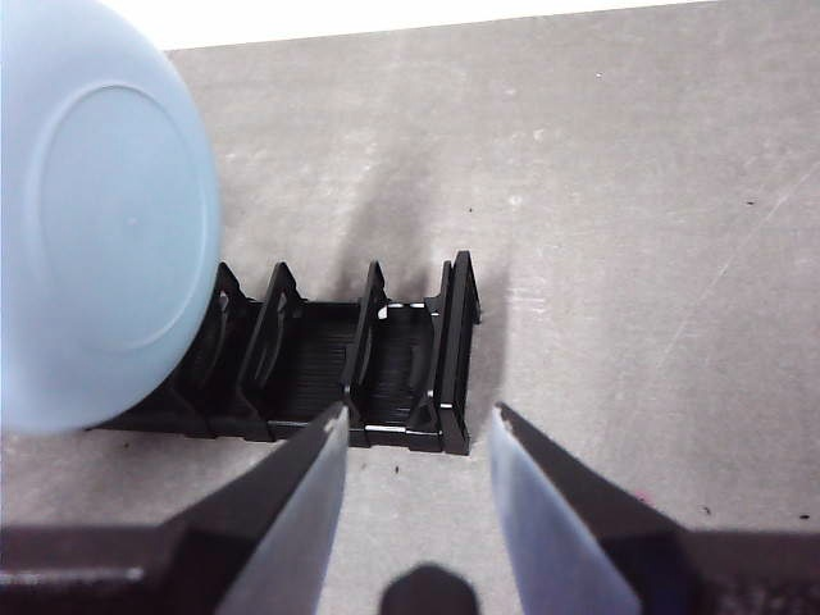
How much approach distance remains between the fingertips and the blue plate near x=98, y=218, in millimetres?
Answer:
134 mm forward.
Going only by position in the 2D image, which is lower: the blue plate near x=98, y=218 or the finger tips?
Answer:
The finger tips.
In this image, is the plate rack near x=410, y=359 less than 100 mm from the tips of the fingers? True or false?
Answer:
false
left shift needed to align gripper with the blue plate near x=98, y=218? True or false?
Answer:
true
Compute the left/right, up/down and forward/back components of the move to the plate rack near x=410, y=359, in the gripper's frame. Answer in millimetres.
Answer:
7 mm left, then 123 mm down, then 275 mm forward.
